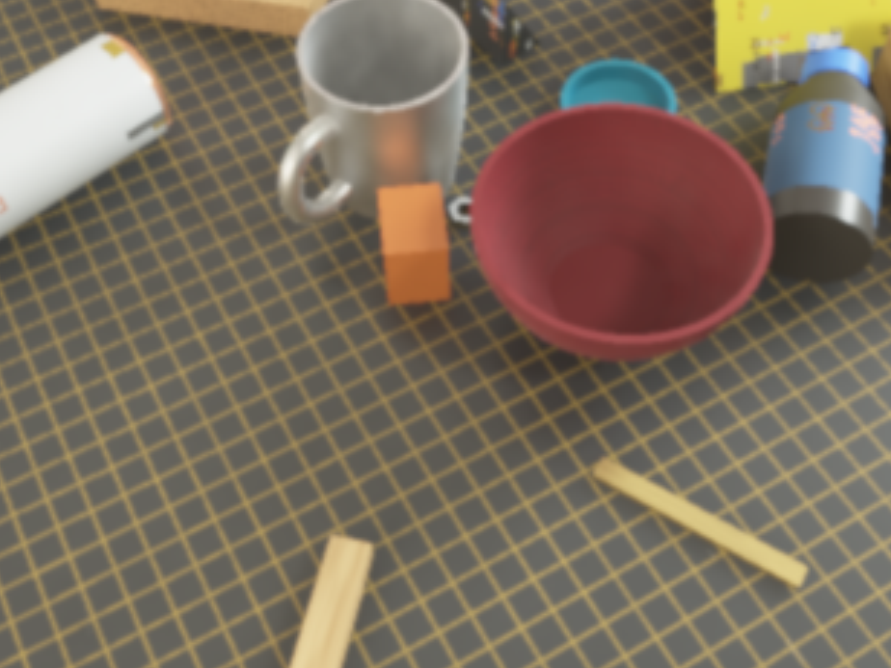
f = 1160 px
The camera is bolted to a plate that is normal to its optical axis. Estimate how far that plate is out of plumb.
approx. 58°
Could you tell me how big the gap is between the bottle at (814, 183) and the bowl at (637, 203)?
approx. 1 cm
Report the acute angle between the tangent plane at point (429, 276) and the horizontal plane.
approx. 90°
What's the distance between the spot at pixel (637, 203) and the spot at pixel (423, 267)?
approx. 10 cm
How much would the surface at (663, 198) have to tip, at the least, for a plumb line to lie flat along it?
approx. 36°
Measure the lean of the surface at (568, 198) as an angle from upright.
approx. 39°
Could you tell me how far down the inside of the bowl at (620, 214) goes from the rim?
approx. 5 cm
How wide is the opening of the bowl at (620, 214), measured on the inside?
approx. 11 cm
